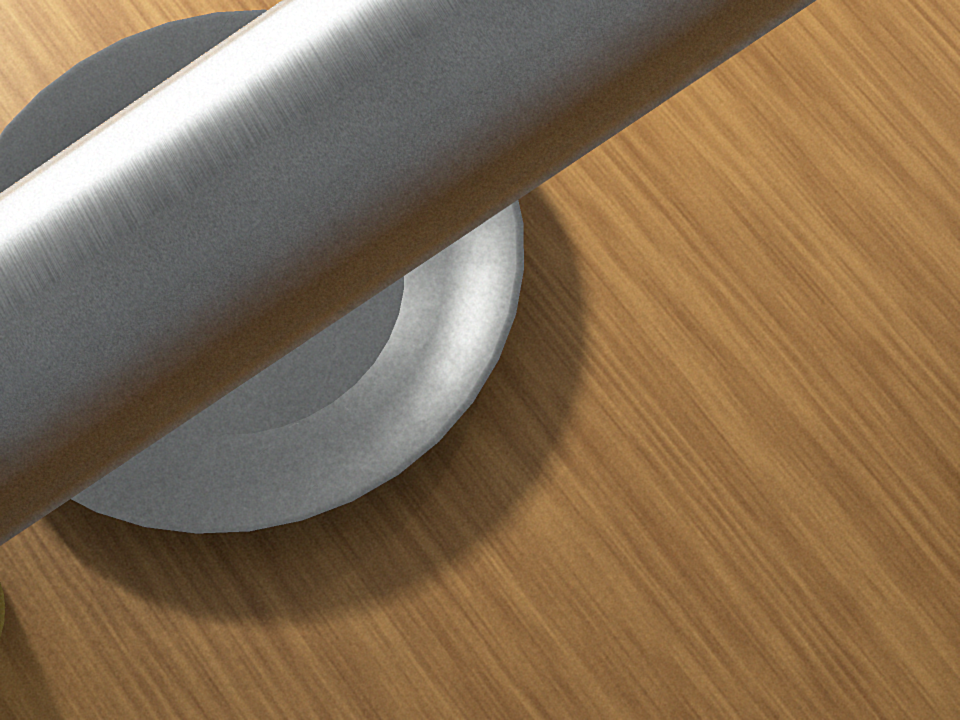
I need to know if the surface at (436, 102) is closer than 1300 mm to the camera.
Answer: yes
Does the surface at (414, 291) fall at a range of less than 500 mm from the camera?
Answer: no
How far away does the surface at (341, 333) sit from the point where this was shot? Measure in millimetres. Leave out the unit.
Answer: 989
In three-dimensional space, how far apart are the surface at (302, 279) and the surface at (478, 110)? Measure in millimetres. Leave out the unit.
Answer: 48
